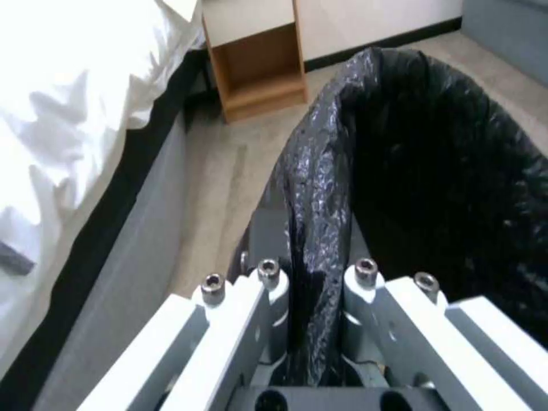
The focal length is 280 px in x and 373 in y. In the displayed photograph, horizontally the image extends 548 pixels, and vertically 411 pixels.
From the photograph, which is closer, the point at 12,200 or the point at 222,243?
the point at 12,200

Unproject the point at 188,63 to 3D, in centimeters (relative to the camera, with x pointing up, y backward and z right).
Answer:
(44.4, -116.9, -35.5)

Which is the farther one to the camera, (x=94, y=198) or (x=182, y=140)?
(x=182, y=140)

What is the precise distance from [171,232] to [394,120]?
739mm

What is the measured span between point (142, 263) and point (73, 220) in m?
0.222

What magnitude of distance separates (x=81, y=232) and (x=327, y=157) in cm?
54.1

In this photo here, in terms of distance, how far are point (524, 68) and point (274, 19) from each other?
0.956m

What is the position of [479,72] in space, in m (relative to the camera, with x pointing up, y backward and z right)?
(0.402, -1.123, 0.842)

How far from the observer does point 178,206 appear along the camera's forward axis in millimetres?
887

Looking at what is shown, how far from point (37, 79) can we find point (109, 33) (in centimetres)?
21.7

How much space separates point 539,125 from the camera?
2.758 ft

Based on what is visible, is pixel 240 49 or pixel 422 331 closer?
pixel 422 331

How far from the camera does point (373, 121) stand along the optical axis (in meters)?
0.157

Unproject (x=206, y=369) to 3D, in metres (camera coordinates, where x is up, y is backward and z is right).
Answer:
(-0.027, -0.060, -0.014)

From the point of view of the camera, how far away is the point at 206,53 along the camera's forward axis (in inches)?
57.85

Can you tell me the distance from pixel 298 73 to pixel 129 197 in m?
0.967

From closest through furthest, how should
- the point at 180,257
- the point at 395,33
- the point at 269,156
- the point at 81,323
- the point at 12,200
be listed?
the point at 12,200 → the point at 81,323 → the point at 180,257 → the point at 269,156 → the point at 395,33

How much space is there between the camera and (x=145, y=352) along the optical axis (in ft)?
0.214

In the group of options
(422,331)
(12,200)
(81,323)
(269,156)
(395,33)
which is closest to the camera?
(422,331)

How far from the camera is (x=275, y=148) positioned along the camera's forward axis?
1.109m

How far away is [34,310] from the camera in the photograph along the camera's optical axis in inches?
14.47

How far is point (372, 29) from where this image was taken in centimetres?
146.1

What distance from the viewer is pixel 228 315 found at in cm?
7.3
